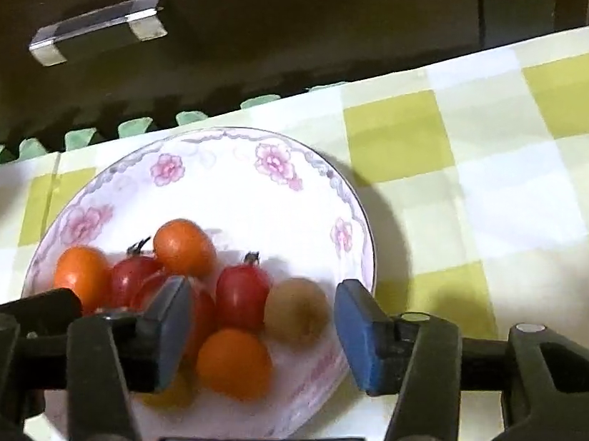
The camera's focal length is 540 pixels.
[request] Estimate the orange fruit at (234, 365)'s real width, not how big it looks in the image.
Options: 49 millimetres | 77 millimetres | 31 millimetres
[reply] 31 millimetres
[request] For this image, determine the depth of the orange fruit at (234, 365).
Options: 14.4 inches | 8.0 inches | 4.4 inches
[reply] 8.0 inches
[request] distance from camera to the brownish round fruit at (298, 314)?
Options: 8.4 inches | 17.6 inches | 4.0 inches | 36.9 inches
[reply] 8.4 inches
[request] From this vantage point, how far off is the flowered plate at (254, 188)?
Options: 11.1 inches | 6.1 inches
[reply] 11.1 inches
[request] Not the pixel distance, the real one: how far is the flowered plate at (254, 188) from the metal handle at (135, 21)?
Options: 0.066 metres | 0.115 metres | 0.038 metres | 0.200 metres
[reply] 0.115 metres
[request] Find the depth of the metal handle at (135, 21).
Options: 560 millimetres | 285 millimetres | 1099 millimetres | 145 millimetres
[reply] 285 millimetres
